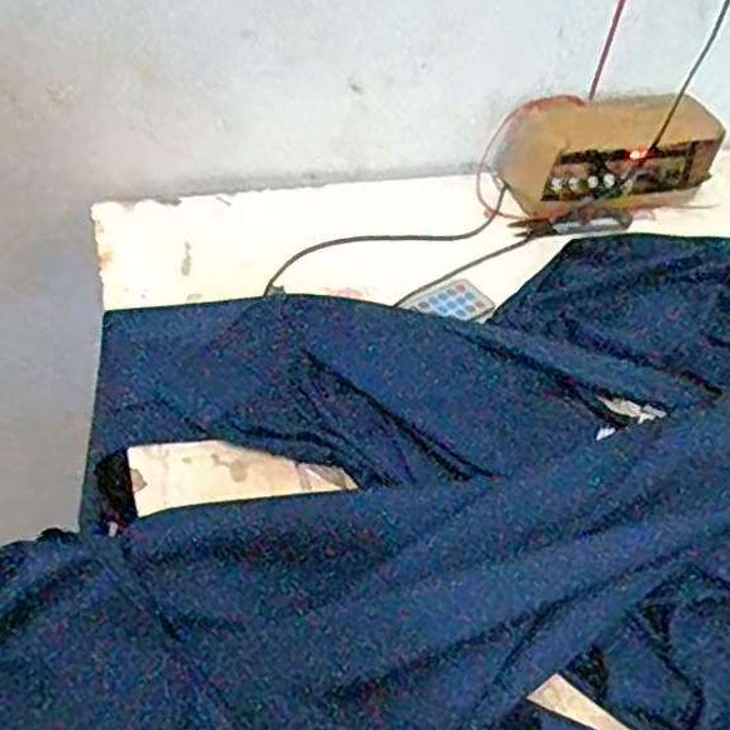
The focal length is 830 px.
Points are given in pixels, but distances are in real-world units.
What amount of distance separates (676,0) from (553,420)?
441 mm

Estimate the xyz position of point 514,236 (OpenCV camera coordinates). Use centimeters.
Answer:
(13.0, -11.1, 72.1)

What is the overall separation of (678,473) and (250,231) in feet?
1.25

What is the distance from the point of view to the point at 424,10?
0.68m

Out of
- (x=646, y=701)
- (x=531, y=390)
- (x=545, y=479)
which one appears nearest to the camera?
(x=646, y=701)

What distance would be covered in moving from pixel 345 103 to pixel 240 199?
123mm

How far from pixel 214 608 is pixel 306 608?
0.05 meters

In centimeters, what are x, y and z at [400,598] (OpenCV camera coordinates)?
(1.9, 12.5, 44.6)

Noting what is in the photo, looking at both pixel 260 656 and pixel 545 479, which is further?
pixel 545 479

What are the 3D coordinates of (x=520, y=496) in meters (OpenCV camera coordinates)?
(0.091, 0.077, 0.489)

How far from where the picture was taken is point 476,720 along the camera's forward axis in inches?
15.94

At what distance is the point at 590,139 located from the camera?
0.75 meters

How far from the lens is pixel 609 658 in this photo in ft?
1.42

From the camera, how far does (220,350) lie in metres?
0.58

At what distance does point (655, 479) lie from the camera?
49.0cm

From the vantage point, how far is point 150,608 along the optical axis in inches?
17.70

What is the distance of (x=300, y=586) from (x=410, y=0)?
47.6 cm

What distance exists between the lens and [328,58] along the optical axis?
2.224 ft

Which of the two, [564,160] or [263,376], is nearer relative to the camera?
[263,376]

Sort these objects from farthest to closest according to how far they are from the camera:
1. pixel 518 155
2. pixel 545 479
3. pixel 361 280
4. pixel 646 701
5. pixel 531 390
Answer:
pixel 518 155 > pixel 361 280 > pixel 531 390 > pixel 545 479 > pixel 646 701

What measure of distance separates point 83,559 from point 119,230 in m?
0.30

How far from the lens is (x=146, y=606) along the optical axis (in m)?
0.45
